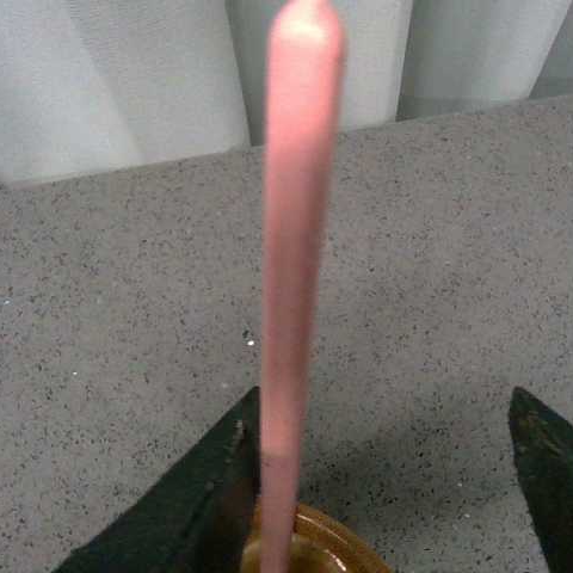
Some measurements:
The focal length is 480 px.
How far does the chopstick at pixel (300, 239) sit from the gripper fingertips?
57 millimeters
